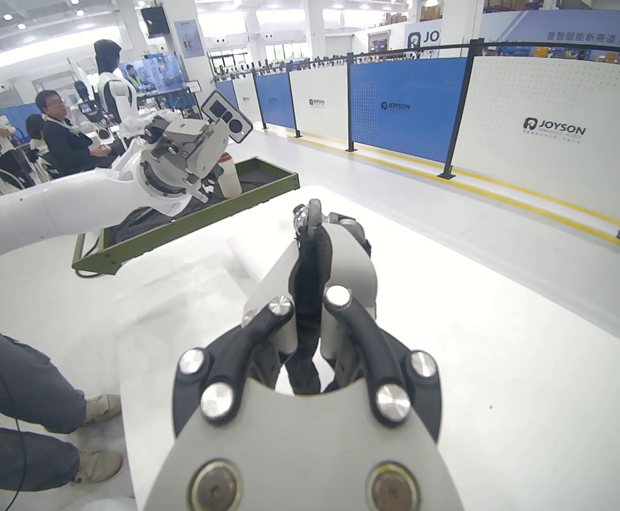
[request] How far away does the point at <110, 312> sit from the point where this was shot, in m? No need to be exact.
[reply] Approx. 1.52 meters
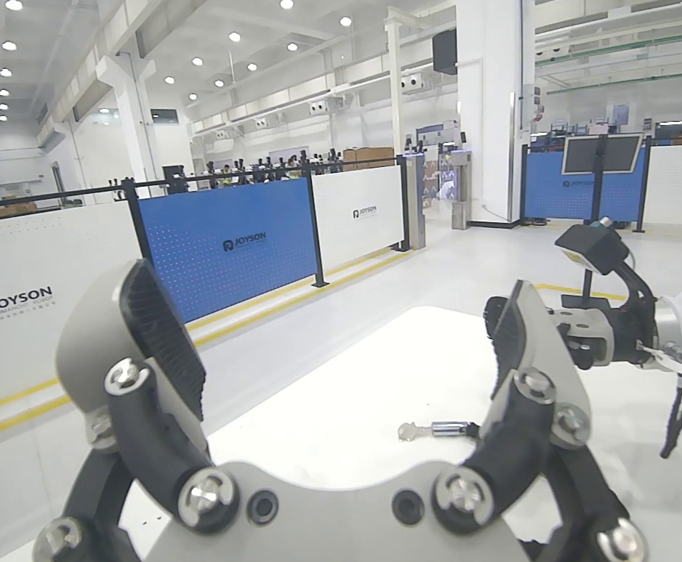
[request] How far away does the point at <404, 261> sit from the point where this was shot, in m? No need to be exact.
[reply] Approx. 3.76 meters
